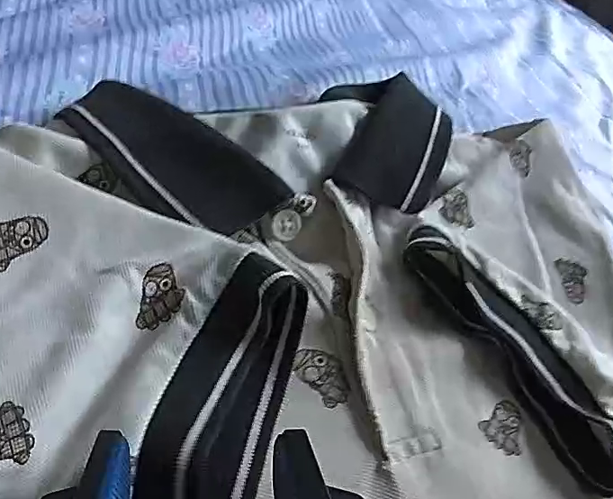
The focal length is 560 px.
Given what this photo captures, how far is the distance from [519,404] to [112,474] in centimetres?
14.0

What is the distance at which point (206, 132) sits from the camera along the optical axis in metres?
0.19

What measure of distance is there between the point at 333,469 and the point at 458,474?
4.0 centimetres

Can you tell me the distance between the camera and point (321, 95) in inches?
10.06

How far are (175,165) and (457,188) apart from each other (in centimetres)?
11.8

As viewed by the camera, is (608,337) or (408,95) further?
(408,95)

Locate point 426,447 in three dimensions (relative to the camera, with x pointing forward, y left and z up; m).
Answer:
(0.153, -0.037, -0.057)

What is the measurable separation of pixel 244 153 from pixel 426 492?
4.83 inches

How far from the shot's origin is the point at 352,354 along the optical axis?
6.55 inches

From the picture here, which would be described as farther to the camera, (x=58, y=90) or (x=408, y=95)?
(x=408, y=95)

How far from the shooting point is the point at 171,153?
181mm

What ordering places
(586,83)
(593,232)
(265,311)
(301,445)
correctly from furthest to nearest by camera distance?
(586,83) > (593,232) > (265,311) > (301,445)

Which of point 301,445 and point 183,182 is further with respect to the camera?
point 183,182

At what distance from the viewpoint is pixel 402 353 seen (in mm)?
173

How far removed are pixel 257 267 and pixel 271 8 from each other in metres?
0.23

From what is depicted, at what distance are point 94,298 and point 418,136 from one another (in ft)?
0.49

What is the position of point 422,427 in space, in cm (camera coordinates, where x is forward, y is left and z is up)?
(15.8, -3.6, -5.2)

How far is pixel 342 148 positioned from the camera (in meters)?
0.22

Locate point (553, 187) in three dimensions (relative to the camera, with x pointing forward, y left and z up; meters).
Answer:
(0.243, -0.118, 0.031)

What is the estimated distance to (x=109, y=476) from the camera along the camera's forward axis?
0.09 metres

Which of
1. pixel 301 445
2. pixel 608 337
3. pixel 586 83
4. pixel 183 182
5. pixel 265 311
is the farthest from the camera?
pixel 586 83

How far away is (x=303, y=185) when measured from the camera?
0.672 feet

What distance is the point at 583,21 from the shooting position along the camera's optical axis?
0.93 m
